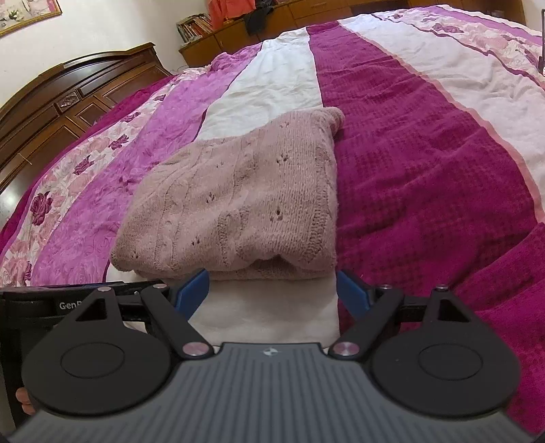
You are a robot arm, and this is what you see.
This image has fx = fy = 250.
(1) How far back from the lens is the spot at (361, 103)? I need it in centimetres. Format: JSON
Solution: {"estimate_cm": 36.6}
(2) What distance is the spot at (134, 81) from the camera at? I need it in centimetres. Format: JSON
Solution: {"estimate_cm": 141.8}
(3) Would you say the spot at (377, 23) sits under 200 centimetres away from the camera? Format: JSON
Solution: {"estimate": true}
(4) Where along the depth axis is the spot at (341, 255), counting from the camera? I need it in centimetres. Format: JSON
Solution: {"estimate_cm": 18.7}
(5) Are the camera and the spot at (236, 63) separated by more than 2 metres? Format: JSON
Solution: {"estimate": false}
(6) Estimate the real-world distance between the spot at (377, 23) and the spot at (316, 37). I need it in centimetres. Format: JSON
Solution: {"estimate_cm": 28.4}
